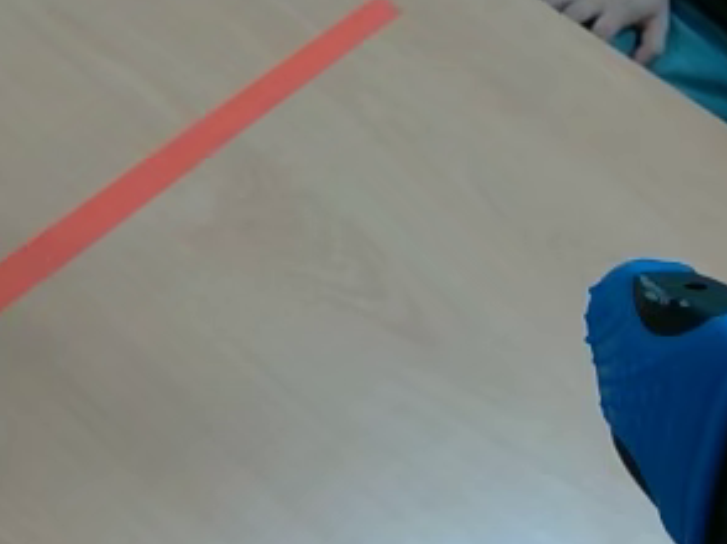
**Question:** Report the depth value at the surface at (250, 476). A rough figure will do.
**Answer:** 41 cm

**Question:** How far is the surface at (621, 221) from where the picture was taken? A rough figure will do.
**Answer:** 55 cm

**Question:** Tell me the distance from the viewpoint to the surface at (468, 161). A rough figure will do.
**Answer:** 55 cm

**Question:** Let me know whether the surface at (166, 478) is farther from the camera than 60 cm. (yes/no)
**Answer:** no

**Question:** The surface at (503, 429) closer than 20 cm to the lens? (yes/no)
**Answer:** no

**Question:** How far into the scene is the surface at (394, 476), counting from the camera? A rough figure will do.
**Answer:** 42 cm

